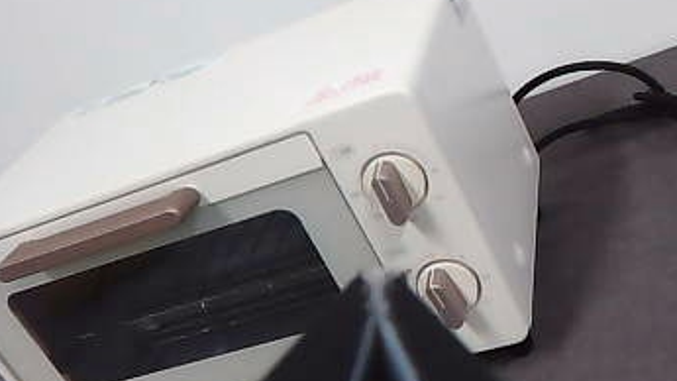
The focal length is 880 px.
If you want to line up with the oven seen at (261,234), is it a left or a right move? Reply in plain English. Left, as far as I can tell.
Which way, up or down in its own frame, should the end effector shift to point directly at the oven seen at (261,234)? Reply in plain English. Shift down.
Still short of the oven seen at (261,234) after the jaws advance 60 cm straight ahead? No.
